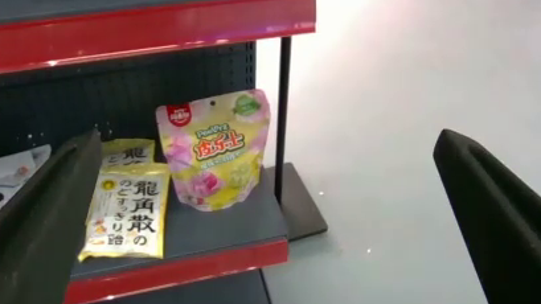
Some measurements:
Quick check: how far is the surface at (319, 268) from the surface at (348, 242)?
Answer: 14 cm.
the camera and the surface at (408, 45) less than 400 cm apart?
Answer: Yes.
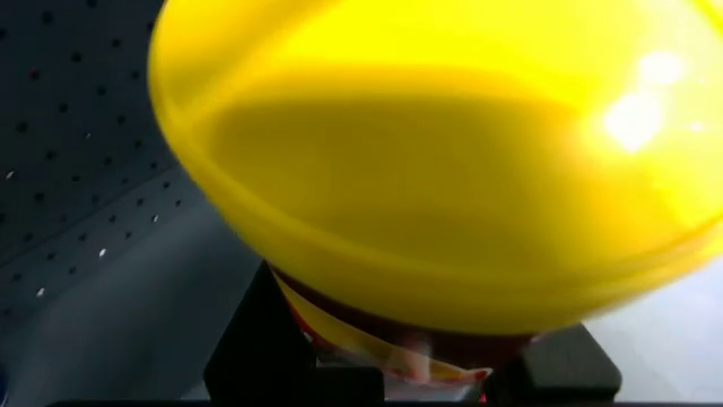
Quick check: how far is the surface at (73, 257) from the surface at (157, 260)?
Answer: 7 cm.
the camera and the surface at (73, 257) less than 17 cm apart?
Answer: No.
